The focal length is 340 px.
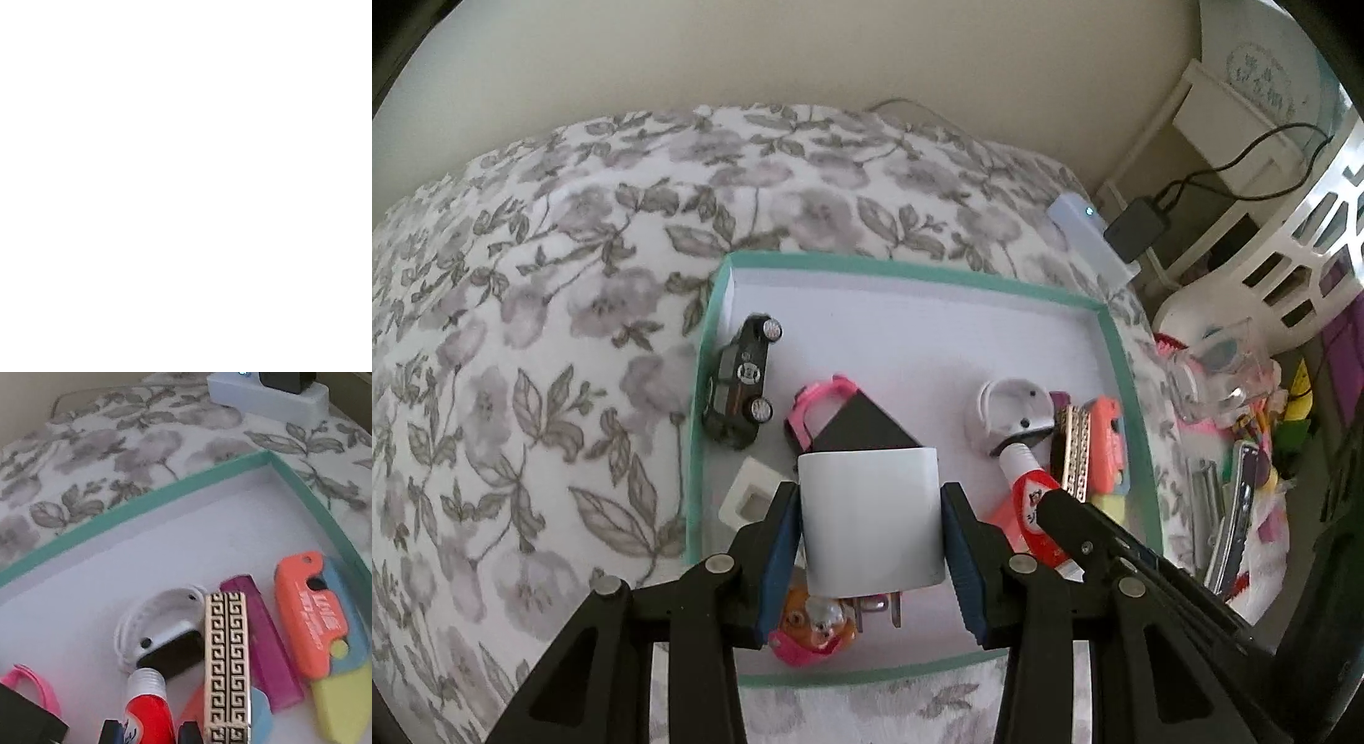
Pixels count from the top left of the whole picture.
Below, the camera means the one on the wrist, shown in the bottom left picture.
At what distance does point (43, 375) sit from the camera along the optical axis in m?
0.407

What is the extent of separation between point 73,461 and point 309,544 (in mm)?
253

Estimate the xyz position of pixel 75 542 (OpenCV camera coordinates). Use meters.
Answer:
(-0.079, -0.013, 0.241)

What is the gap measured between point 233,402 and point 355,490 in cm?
15.6

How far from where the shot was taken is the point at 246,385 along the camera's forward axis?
298mm

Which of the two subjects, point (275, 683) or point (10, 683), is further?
point (10, 683)

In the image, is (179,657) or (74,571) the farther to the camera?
(74,571)

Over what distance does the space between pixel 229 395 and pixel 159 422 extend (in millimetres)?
78

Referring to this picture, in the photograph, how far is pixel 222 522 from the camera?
24.1 centimetres

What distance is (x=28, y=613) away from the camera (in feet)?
0.787

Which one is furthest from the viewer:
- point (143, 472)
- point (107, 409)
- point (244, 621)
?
point (107, 409)

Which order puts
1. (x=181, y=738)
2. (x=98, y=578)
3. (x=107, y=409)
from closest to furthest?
(x=181, y=738), (x=98, y=578), (x=107, y=409)

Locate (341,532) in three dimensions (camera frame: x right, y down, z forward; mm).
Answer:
(89, -18, 184)

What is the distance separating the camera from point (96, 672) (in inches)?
7.83

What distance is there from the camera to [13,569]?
0.776ft

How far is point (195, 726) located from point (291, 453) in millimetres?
238

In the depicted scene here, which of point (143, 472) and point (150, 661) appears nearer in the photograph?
point (150, 661)

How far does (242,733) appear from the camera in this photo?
126 millimetres

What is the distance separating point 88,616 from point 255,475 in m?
0.156

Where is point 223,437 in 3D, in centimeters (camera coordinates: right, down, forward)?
(3.6, -11.3, 30.3)

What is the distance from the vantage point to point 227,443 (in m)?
0.296

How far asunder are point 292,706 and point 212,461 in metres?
0.204

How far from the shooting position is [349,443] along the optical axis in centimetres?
26.8
